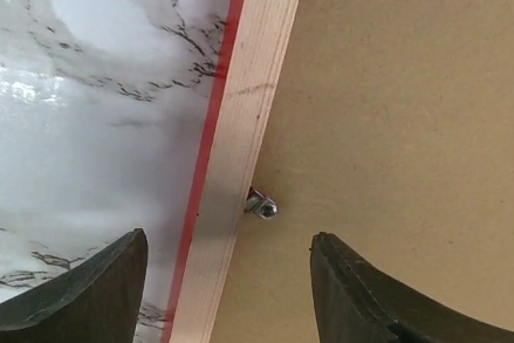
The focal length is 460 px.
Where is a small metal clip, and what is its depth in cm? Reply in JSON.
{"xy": [262, 205], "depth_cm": 17.1}
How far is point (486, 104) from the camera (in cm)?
17.3
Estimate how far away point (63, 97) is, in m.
0.145
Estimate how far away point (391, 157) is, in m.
0.176
